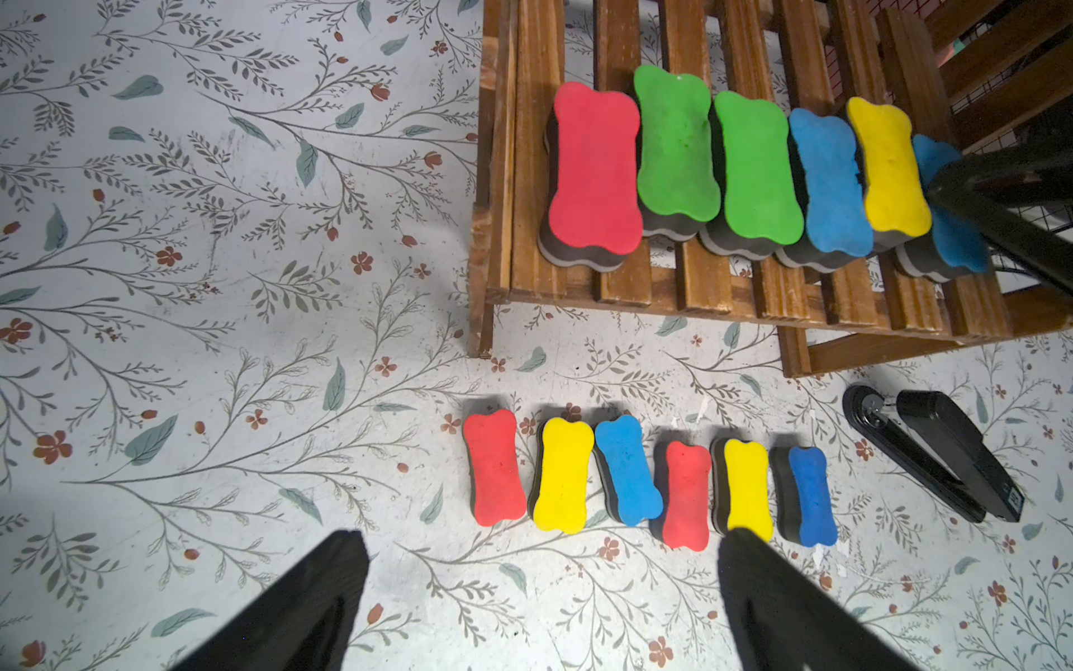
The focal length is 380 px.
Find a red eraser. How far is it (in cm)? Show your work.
Location: (497, 499)
Edge pixels: (471, 471), (517, 465)
Size in pixels = √((517 - 471)² + (471 - 465)²) = 46 px
Real size ≈ 3.1 cm
Distance = focal length × real size / size in pixels = 380 × 3.1 / 46 = 25.6 cm
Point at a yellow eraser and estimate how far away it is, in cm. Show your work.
Location: (568, 439)
Edge pixels: (541, 473), (587, 478)
Size in pixels = √((587 - 541)² + (478 - 473)²) = 46 px
Real size ≈ 3.3 cm
Distance = focal length × real size / size in pixels = 380 × 3.3 / 46 = 27.3 cm
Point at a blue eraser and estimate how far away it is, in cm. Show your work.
Location: (635, 499)
Edge pixels: (602, 478), (648, 464)
Size in pixels = √((648 - 602)² + (478 - 464)²) = 48 px
Real size ≈ 3.5 cm
Distance = focal length × real size / size in pixels = 380 × 3.5 / 48 = 27.7 cm
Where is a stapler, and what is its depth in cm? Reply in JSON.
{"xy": [978, 490], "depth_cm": 31.9}
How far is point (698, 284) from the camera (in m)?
0.172
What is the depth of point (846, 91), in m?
0.233
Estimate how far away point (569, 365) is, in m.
0.306
